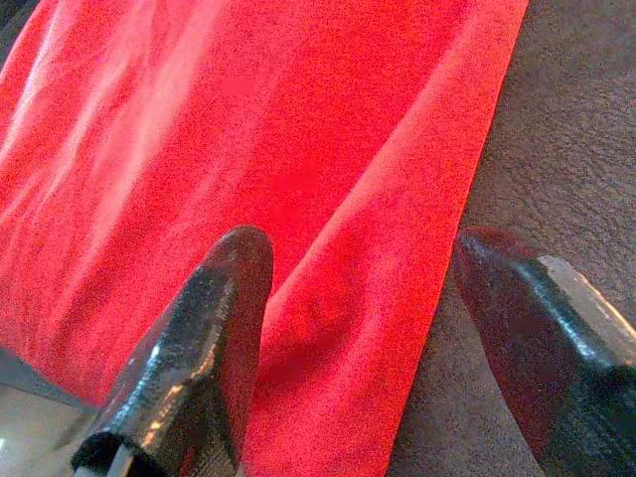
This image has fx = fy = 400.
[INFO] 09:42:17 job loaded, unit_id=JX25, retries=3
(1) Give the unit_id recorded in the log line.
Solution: JX25
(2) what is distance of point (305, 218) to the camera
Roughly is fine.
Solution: About 15 centimeters from the camera.
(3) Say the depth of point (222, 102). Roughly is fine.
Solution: It's 17 centimeters away.
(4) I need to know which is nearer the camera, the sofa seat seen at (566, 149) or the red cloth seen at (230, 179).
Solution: The nearer one is the sofa seat.
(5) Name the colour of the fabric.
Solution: Bright red.
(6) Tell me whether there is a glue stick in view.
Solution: No, there isn't.
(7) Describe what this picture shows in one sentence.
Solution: A piece of bright red fabric lies over a dark, leathery-looking surface, with two dark, shiny gripper fingers reaching in from the bottom.
